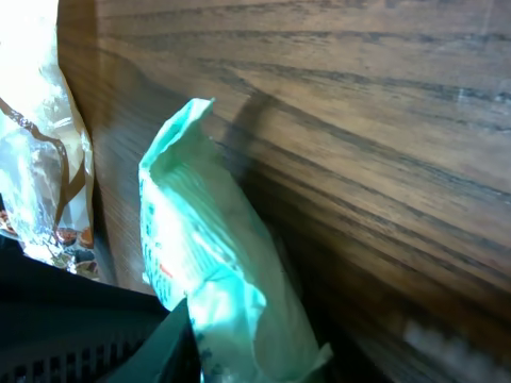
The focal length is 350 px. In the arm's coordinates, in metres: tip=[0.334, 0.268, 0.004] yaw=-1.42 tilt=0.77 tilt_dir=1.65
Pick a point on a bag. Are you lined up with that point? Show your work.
Bag: pixel (211, 256)
Spot straight below the gripper: (290, 295)
Offset right in the image ≈ -0.002 m
Offset up in the image ≈ 0.024 m
Image right, in the arm's axes = (cos(yaw), sin(yaw)) = (cos(-1.42), sin(-1.42)) = (0.150, -0.989)
Image up, in the arm's axes = (-sin(yaw), cos(yaw)) = (0.989, 0.150)
Move = offset right × image right + offset up × image up = -0.002 × (0.150, -0.989) + 0.024 × (0.989, 0.150) = (0.023, 0.006) m
Goal = tip + move = (0.334, 0.268) + (0.023, 0.006) = (0.357, 0.274) m
Distance to move = √(0.023² + 0.006²) = 0.024 m
Lined up (within 0.02 m)? 0.024 ≥ 0.02, so no
